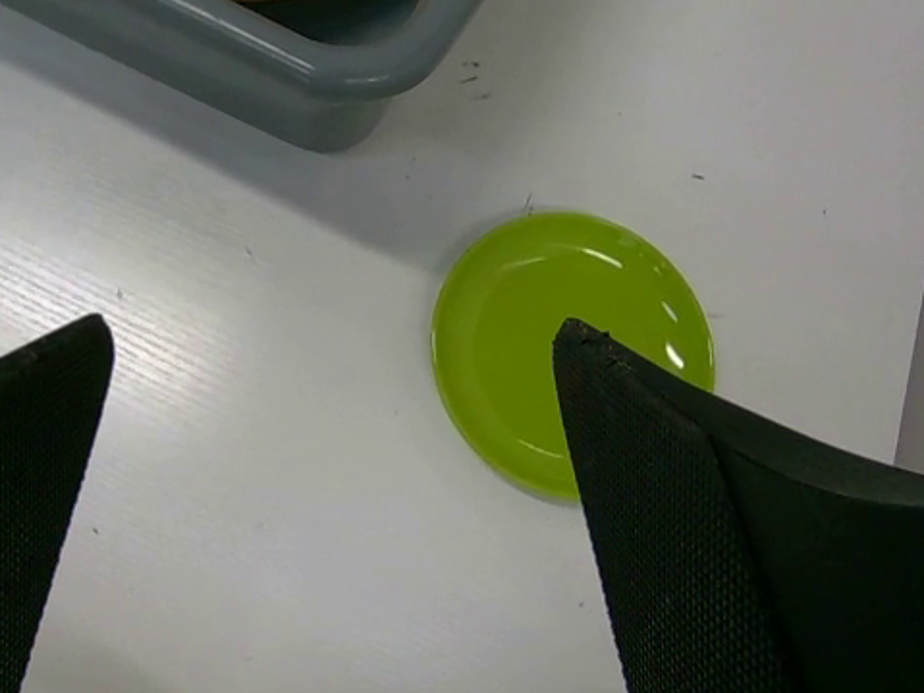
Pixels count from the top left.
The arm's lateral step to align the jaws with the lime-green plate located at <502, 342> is 0.080 metres right.
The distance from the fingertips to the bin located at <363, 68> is 0.164 metres.
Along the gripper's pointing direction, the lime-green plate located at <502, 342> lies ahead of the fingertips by 0.134 metres.
